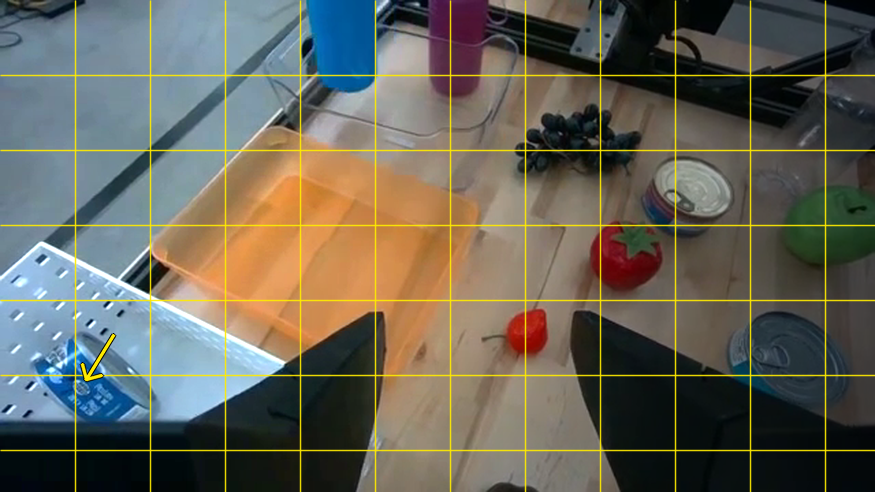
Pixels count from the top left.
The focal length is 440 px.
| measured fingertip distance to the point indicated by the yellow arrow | 13.4 inches |
